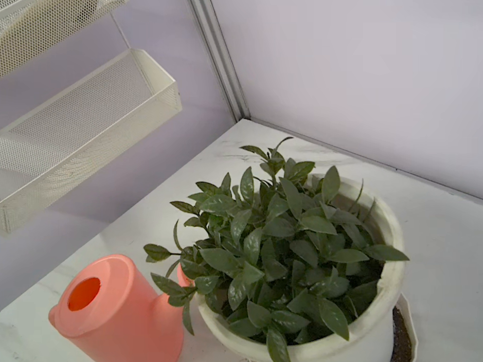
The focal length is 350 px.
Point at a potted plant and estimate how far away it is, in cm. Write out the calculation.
Pixel: (291, 223)
Opposite edges: (237, 352), (350, 181)
Span in the image = sqrt((350 - 237)**2 + (352 - 181)**2) = 205 px
Physical span ~ 15.1 cm
Depth = focal length * physical span / span in the image = 350 * 15.1 / 205 = 25.8 cm
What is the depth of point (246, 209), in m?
0.242
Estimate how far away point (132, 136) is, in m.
0.538
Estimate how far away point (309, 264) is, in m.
0.234
